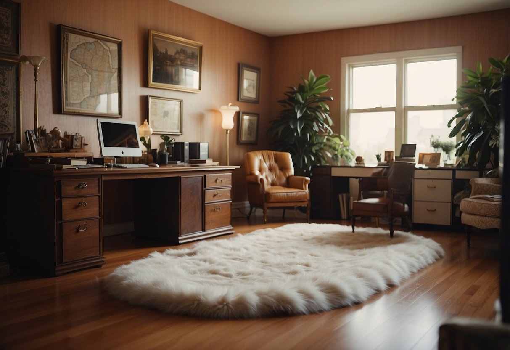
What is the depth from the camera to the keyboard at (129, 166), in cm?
412.1
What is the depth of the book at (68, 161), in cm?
359.0
